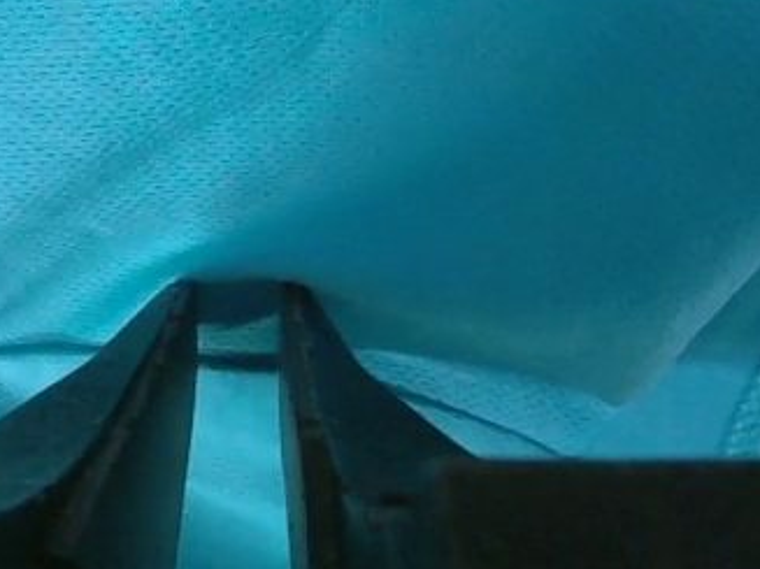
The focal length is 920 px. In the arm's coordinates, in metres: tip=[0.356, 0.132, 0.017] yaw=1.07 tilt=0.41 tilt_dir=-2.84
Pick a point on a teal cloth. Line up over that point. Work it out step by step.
Teal cloth: pixel (617, 173)
Spot straight below the gripper: (234, 306)
Gap right in the image ~ 0.052 m
Gap up in the image ~ 0.036 m
Image right, in the arm's axes = (cos(yaw), sin(yaw)) = (cos(1.07), sin(1.07)) = (0.480, 0.877)
Image up, in the arm's axes = (-sin(yaw), cos(yaw)) = (-0.877, 0.480)
Move = gap right * image right + gap up * image up = 0.052 * (0.480, 0.877) + 0.036 * (-0.877, 0.480) = (-0.007, 0.063) m
New position = tip + move = (0.356, 0.132) + (-0.007, 0.063) = (0.349, 0.195) m
Length of the move = sqrt((-0.007)**2 + 0.063**2) = 0.063 m
Already lined up (within 0.02 m)? 0.063 >= 0.02, so no
